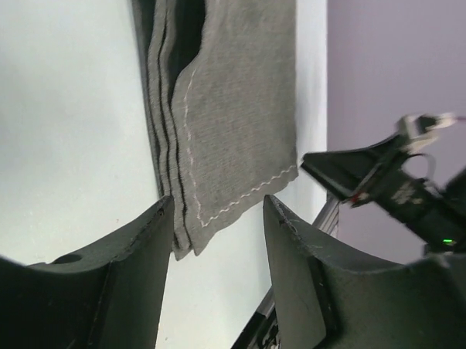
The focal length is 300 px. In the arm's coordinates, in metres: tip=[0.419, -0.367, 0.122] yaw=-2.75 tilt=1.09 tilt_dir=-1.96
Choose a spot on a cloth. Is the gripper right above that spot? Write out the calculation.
Cloth: at (226, 72)
Where the gripper would land: (99, 172)
Error right in the picture ≈ 0.141 m
Error up in the picture ≈ 0.074 m
Picture right, in the arm's axes = (cos(yaw), sin(yaw)) = (cos(-2.75), sin(-2.75)) = (-0.924, -0.382)
Picture up, in the arm's axes = (-sin(yaw), cos(yaw)) = (0.382, -0.924)
Move = error right · picture right + error up · picture up = 0.141 · (-0.924, -0.382) + 0.074 · (0.382, -0.924) = (-0.102, -0.122) m
New position = tip + move = (0.419, -0.367) + (-0.102, -0.122) = (0.317, -0.489) m
Distance to move = √((-0.102)² + (-0.122)²) = 0.159 m
Lined up (within 0.02 m)? 0.159 ≥ 0.02, so no
